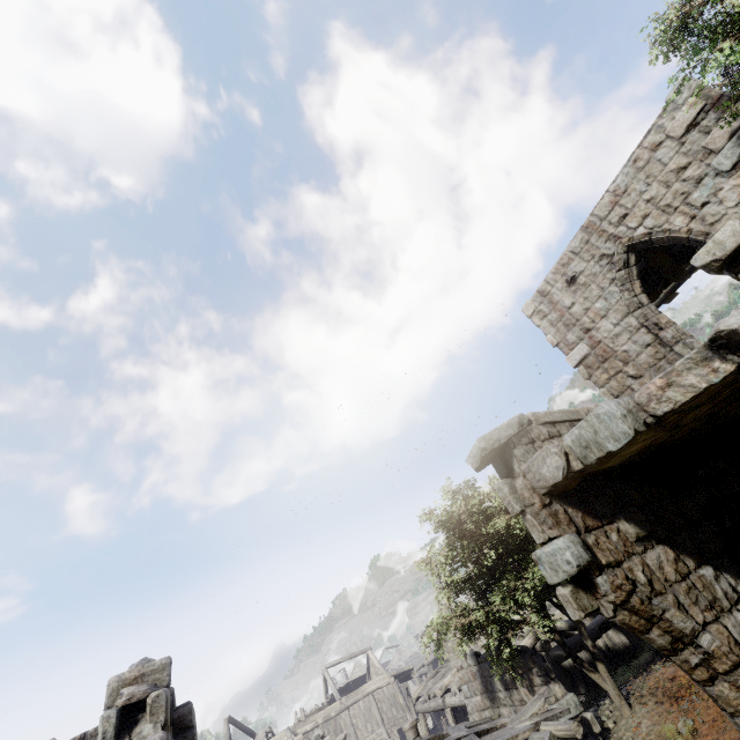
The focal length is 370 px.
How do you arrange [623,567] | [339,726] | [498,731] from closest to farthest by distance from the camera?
[623,567] → [498,731] → [339,726]

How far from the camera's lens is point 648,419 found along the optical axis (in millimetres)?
4023

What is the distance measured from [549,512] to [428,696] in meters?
23.5

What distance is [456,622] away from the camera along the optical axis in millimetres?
11461

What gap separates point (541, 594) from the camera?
1146 cm

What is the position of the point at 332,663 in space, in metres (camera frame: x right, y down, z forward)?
(-3.79, 29.56, 37.31)

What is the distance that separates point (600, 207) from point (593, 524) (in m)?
8.15

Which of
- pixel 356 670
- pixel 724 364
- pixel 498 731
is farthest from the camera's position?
pixel 356 670

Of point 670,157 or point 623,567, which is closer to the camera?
point 623,567

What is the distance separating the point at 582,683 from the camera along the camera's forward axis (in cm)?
1705

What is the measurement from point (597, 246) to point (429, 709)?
986 inches

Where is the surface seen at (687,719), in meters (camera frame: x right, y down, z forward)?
(7.55, 8.32, 8.80)

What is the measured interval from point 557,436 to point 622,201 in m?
6.75

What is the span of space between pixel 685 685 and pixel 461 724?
242 inches

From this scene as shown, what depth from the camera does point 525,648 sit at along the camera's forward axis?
38.7ft

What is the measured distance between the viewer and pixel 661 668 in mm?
10977

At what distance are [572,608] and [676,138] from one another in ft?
30.6

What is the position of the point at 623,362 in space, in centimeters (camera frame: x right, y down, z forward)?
(621, -18, 905)

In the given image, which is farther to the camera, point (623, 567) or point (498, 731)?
point (498, 731)

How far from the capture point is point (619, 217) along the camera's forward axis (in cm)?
889

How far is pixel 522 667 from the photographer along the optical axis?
36.9 feet

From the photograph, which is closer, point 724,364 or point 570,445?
point 724,364

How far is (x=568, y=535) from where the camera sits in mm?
4305
